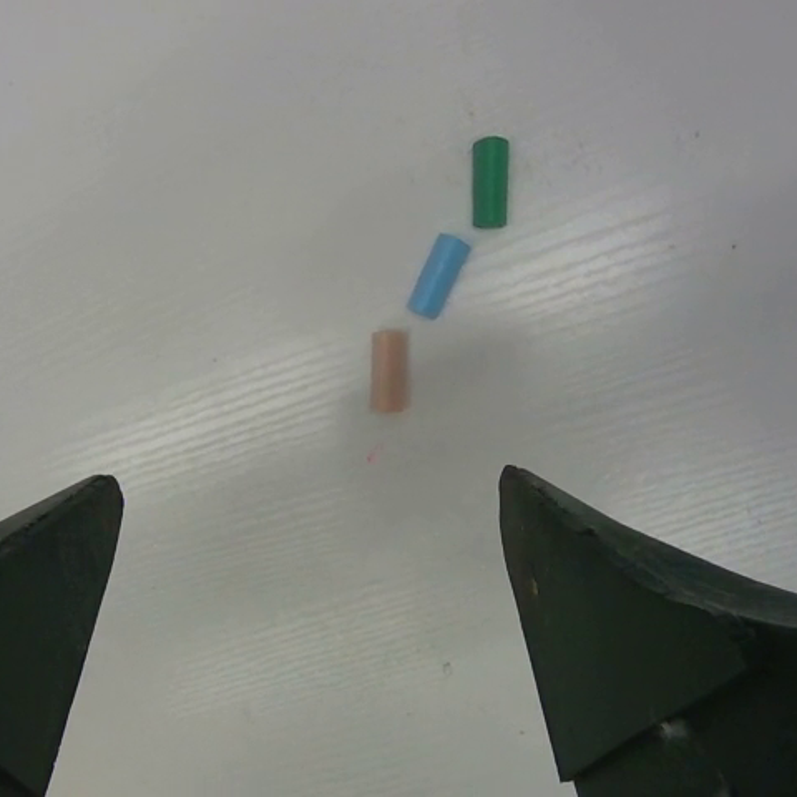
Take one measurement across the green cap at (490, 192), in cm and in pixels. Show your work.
Physical size ~ 3.2 cm
Endpoints: (490, 136), (490, 228)
Size in the image = 228 - 136 = 92 px
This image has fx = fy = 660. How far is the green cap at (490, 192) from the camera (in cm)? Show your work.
Distance = focal length * physical size / size in the image = 660 * 3.2 / 92 = 23.0 cm
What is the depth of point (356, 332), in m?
0.254
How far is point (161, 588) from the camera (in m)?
0.282
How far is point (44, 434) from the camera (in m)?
0.287
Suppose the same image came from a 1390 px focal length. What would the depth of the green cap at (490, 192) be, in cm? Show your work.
Distance = focal length * physical size / size in the image = 1390 * 3.2 / 92 = 48.3 cm
